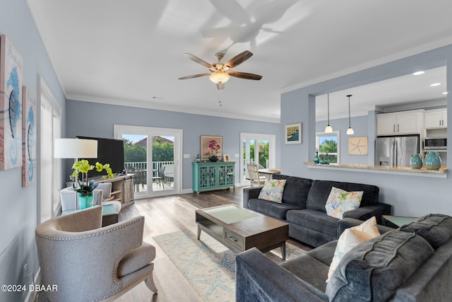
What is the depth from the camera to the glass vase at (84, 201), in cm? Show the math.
Edge pixels: (83, 192), (83, 209)
Physical size parallel to the image plane ≈ 18.7 cm
Size in the image = 209 - 192 = 17 px
Focal length ≈ 210 px
Depth = focal length · physical size / size in the image = 210 · 18.7 / 17 = 231.0 cm
